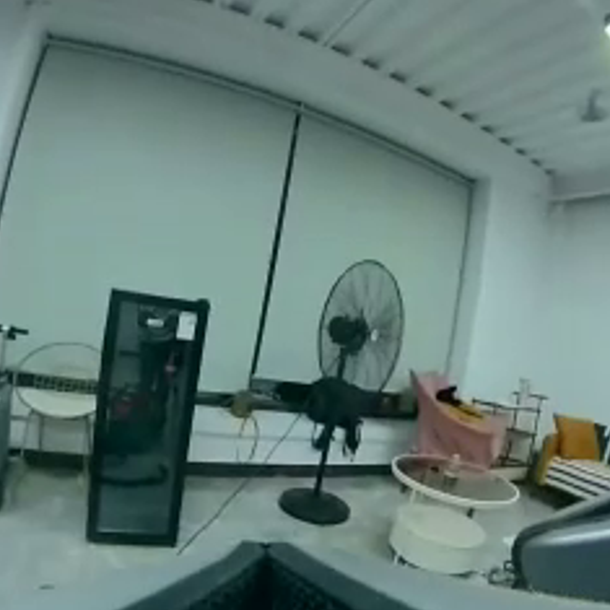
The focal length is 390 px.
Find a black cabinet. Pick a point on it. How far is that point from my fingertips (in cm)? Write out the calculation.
Where the fingertips would meet: at (289, 529), depth ≈ 11.0 cm
Black cabinet: at (146, 416), depth ≈ 153.8 cm
Forward = object depth - fingertip depth = 153.8 - 11.0 = 142.8 cm
Right of the fingertips ≈ -47.9 cm
Down from the fingertips ≈ 22.0 cm
Distance = √(forward² + right² + down²) = √(142.8² + (-47.9)² + 22.0²) = 152.2 cm
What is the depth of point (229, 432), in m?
2.509
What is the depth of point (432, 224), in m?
3.208
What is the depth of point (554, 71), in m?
1.939
